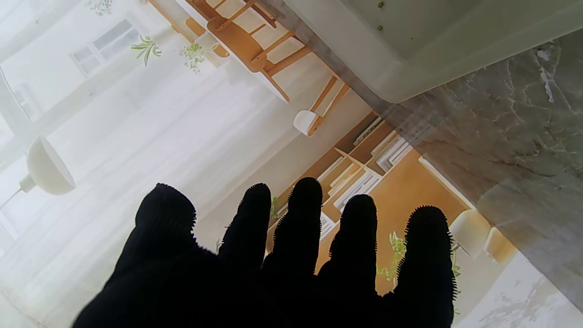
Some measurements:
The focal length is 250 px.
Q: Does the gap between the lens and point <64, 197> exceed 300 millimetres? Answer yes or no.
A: yes
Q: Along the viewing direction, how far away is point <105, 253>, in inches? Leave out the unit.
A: 18.1
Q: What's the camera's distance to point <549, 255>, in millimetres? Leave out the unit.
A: 370
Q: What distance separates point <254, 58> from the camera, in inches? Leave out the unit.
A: 20.8
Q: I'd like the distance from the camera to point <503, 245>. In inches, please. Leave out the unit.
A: 18.1
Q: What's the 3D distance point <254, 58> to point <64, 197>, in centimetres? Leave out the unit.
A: 46.7
